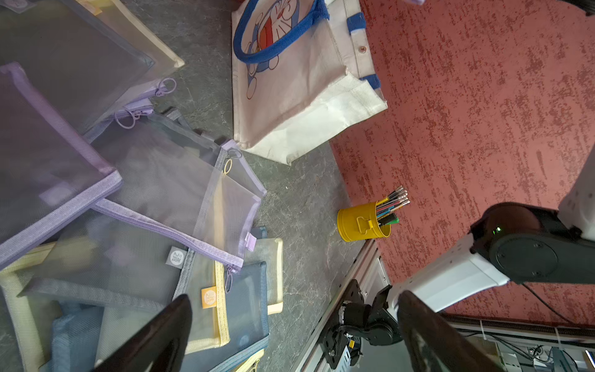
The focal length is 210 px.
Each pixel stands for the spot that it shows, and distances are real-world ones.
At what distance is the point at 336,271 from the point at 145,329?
51.8 centimetres

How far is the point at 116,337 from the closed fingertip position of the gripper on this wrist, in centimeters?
20.5

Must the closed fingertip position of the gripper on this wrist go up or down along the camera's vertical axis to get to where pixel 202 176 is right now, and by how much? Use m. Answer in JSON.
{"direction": "up", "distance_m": 0.062}

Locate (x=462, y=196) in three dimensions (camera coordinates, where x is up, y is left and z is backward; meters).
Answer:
(-0.030, -0.458, -0.571)

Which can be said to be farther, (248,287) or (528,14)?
(528,14)

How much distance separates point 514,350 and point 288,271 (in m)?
0.693

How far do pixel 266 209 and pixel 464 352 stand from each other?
1.225 feet

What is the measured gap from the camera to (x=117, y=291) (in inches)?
7.86

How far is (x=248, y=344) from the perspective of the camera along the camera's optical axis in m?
0.305

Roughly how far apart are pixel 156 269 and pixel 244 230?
0.403 feet

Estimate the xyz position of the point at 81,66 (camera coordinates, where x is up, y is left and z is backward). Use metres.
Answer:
(0.121, 0.236, -0.228)

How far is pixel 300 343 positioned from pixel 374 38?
2.411 ft

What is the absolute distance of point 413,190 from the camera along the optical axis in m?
0.637

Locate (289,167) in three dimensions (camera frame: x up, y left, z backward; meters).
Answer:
(0.038, 0.014, -0.502)

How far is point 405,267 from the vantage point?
71.3 cm

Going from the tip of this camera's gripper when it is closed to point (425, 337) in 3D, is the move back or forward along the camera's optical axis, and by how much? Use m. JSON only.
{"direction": "back", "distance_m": 0.019}

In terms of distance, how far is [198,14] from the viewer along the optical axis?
1.342ft

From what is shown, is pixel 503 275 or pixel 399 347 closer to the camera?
pixel 503 275

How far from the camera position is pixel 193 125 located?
13.79 inches

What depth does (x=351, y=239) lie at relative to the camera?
0.588m

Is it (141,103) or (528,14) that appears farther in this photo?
(528,14)

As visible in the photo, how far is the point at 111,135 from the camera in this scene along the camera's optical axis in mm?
260

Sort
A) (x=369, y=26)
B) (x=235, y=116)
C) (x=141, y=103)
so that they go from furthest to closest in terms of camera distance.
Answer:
(x=369, y=26) > (x=235, y=116) > (x=141, y=103)

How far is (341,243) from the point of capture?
23.22 inches

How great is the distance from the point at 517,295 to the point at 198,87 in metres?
0.909

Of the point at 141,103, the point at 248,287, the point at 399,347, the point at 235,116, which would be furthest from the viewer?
the point at 399,347

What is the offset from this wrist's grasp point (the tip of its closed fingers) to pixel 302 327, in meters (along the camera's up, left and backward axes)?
(-0.214, -0.015, -0.316)
